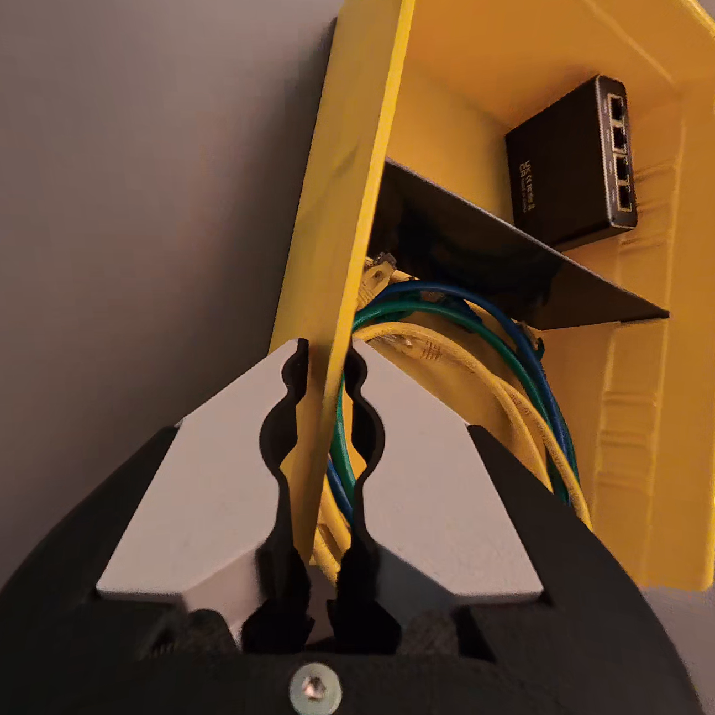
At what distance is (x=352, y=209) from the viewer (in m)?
0.143

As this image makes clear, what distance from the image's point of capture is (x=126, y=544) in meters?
0.067

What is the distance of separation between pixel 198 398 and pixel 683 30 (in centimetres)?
30.5

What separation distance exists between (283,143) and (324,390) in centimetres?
16.0

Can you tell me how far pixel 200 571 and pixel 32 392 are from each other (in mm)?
149

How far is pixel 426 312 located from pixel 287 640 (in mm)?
177

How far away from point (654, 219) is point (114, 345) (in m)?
0.300

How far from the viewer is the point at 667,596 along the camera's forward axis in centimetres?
37.6

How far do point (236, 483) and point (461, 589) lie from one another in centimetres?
4.2

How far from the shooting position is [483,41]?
0.259 m

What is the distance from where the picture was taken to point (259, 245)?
0.728ft

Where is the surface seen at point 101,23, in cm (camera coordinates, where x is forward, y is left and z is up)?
(19.3, 11.2, 14.3)

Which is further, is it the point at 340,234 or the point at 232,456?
the point at 340,234

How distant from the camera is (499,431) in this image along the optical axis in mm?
287

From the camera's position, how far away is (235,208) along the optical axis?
217 millimetres

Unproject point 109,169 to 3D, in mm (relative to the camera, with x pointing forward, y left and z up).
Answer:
(190, 108, 80)

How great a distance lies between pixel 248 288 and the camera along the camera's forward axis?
0.712 ft

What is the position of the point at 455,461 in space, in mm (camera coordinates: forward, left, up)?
(86, -18, -20)

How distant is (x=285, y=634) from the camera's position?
0.204 metres
